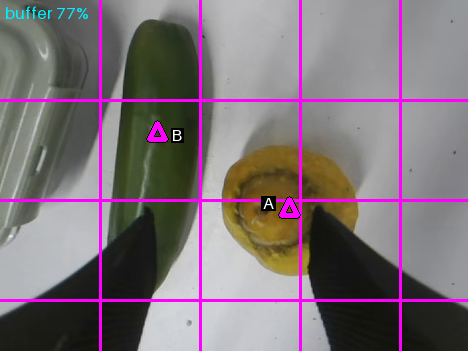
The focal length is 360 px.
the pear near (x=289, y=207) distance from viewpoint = 142 millimeters.
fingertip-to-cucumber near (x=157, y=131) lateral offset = 38 millimeters left.
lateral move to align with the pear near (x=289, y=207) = 23 millimeters right.
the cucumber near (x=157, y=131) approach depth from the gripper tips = 84 millimeters.
